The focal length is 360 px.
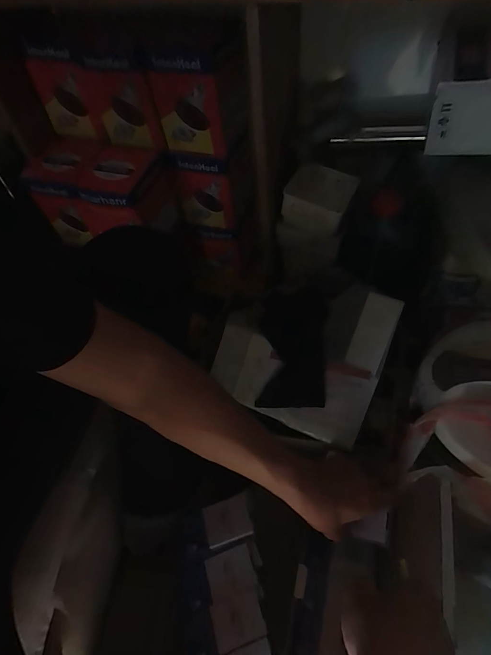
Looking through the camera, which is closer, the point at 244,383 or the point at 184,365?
the point at 184,365

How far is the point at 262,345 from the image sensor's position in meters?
0.576

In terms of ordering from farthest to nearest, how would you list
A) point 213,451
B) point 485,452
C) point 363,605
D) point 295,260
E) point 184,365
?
point 295,260, point 485,452, point 213,451, point 184,365, point 363,605

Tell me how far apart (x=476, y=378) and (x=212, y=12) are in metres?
0.591

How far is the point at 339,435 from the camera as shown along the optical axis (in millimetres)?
568

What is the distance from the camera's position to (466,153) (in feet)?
1.555

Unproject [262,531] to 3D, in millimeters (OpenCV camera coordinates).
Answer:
(30, 332, 613)

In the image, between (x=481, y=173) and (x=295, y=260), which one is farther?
(x=295, y=260)

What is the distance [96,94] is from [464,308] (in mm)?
744

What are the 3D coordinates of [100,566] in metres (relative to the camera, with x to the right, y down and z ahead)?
(-0.209, 0.345, 0.554)

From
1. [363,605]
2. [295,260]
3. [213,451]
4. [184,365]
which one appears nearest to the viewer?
[363,605]

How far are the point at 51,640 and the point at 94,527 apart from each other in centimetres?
13.5

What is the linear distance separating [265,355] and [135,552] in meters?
0.351

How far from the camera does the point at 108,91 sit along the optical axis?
0.604m

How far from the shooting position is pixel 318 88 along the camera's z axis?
58.0 centimetres

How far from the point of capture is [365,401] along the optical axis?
555mm

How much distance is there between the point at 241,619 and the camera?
53.1 cm

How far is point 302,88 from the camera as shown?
22.37 inches

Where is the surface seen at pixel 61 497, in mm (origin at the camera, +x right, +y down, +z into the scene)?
(-277, 255, 571)

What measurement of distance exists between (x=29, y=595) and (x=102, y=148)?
0.726m

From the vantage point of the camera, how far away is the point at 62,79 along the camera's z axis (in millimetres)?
619

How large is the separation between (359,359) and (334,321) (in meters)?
0.068

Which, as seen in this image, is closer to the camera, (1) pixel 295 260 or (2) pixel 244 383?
(2) pixel 244 383
